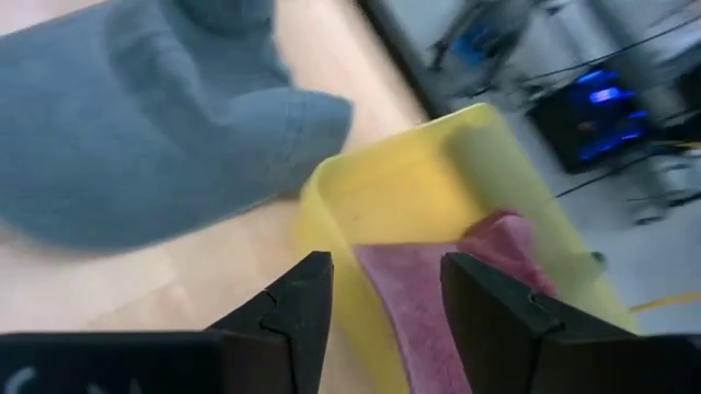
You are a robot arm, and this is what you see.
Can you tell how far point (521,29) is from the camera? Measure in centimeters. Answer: I'd estimate 155 centimeters.
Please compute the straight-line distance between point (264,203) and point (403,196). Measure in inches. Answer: Around 5 inches, point to point.
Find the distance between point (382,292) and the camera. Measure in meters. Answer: Maybe 0.18 meters.
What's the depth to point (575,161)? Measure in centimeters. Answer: Estimated at 191 centimeters.
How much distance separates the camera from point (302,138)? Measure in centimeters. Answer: It's roughly 21 centimeters from the lens.
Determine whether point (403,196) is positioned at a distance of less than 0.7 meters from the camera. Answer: Yes.
